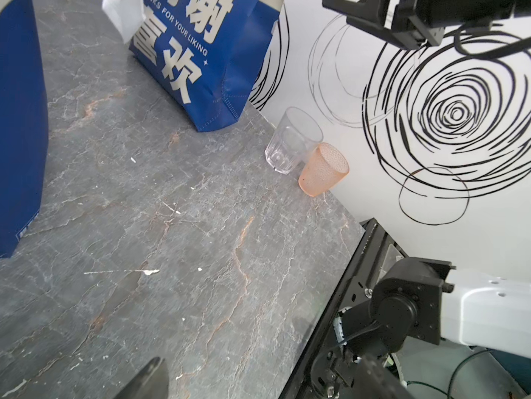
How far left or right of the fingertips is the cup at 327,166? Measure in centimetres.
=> 11.8 cm to the right to line up with the cup at 327,166.
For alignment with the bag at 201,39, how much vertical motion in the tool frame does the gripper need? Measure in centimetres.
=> Roughly 14.2 cm up.
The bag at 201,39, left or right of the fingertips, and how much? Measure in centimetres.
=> Approximately 8.2 cm to the left.
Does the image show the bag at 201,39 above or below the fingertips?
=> In the image, the bag at 201,39 is above the fingertips.
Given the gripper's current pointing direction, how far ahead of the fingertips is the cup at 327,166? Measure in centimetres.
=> I'd say 37.7 cm.
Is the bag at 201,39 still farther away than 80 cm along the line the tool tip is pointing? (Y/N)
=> N
